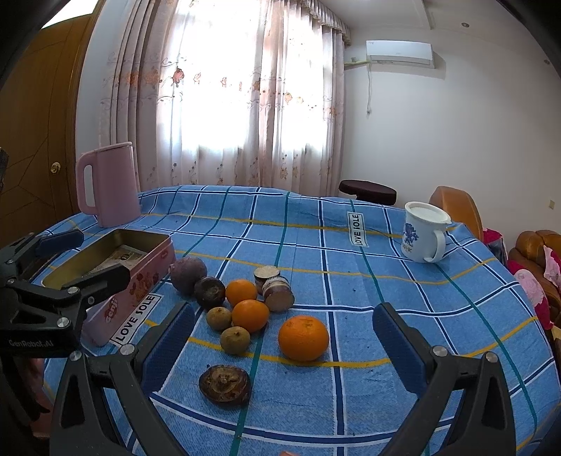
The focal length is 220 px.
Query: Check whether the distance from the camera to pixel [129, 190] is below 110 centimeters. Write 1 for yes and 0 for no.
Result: 1
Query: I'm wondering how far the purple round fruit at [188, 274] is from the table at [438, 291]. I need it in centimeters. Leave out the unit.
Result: 36.5
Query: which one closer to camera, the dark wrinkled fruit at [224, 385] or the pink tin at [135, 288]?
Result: dark wrinkled fruit
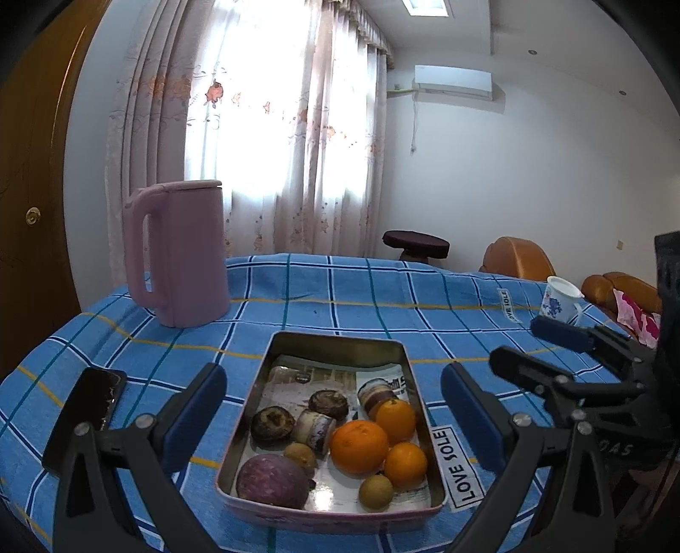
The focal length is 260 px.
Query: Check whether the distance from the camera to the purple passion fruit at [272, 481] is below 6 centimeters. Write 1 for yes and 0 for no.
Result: 0
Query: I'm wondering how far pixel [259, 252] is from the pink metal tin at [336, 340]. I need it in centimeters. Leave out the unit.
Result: 110.7
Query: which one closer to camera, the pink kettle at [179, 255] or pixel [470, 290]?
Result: pink kettle at [179, 255]
